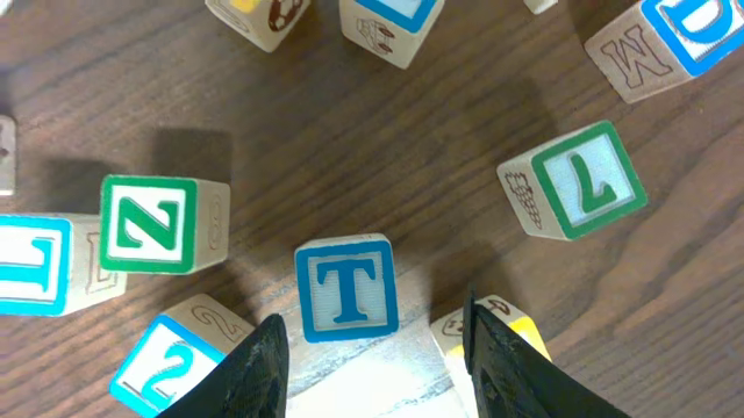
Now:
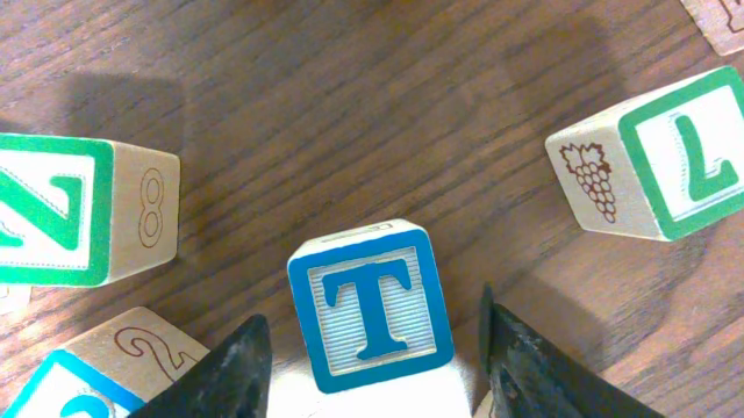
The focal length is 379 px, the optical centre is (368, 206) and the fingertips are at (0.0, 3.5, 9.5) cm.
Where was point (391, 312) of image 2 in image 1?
[360, 295]
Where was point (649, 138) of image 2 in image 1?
[553, 170]
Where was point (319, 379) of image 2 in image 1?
[306, 332]
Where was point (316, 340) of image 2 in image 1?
[308, 307]
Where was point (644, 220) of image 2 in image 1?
[554, 226]
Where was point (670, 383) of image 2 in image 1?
[599, 351]
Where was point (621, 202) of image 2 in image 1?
[542, 214]
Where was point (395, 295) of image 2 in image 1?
[364, 283]
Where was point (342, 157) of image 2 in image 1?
[347, 183]
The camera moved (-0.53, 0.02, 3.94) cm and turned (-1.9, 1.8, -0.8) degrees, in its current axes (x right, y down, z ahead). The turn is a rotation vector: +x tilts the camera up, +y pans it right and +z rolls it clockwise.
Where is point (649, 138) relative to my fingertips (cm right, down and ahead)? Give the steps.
Match in image 1: (553, 170)
Lens distortion: small
Without the rotation = (553, 170) rotated by (1.9, -1.8, 0.8) degrees = (540, 160)
Shift in x = 540 - 649 = -109 px
Pixels from centre = 540 - 368 = 172 px
Depth = (focal length × move right - pixels from centre × move ahead) / shift = (379 × (-0.53) - 172 × 3.94) / (-109) = (-200.87 - 677.68) / (-109) = -878.55 / (-109) = 8.1 cm
Right of the camera = (x - centre x) × depth / focal length = (649 - 368) × 8.1 / 379 = 6.0 cm
Down from the camera = (y - centre y) × depth / focal length = (138 - 206) × 8.1 / 379 = -1.5 cm
Offset = (right, down, depth) - fingertips = (6.0, -1.5, 8.1) - (0.0, 3.5, 9.5) = (6.0, -5.0, -1.4) cm
Between the fingers? no
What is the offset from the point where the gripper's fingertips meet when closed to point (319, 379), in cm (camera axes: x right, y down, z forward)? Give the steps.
Match in image 1: (306, 332)
Lens distortion: small
Without the rotation = (306, 332) rotated by (1.9, -1.8, 0.8) degrees = (293, 318)
Shift in y = 318 - 379 = -61 px
Pixels from centre = 318 - 206 = 112 px
Depth = (focal length × move down - pixels from centre × move ahead) / shift = (379 × 0.02 - 112 × 3.94) / (-61) = (7.58 - 441.28) / (-61) = -433.7 / (-61) = 7.1 cm
Right of the camera = (x - centre x) × depth / focal length = (319 - 368) × 7.1 / 379 = -0.9 cm
Down from the camera = (y - centre y) × depth / focal length = (379 - 206) × 7.1 / 379 = 3.2 cm
Offset = (right, down, depth) - fingertips = (-0.9, 3.2, 7.1) - (0.0, 3.5, 9.5) = (-0.9, -0.3, -2.4) cm
Between the fingers? maybe
